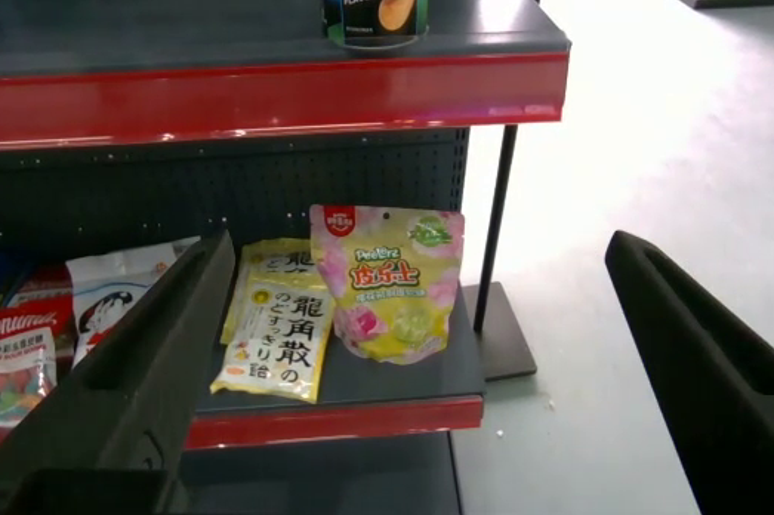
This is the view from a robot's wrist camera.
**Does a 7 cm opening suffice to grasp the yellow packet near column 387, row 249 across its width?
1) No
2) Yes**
1

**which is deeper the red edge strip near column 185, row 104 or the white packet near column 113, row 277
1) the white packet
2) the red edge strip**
1

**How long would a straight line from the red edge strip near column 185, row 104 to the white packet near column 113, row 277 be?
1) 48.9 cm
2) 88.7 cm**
1

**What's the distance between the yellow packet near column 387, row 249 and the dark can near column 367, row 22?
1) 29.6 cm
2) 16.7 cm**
1

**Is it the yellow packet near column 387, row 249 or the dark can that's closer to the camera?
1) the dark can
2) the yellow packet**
1

